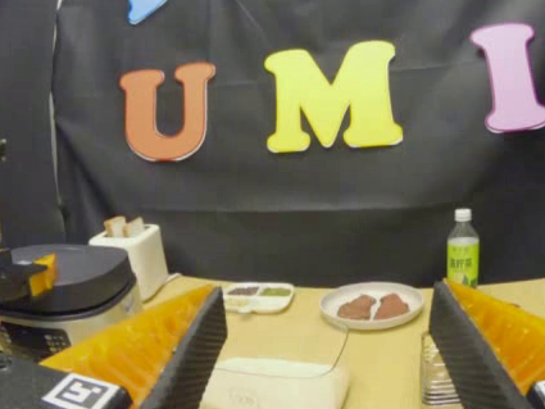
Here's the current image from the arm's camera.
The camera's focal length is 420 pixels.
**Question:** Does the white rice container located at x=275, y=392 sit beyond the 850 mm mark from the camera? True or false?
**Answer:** false

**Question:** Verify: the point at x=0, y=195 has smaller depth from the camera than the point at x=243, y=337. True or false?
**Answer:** false

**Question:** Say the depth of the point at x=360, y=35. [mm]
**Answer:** 1000

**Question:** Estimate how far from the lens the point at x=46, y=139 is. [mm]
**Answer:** 1200

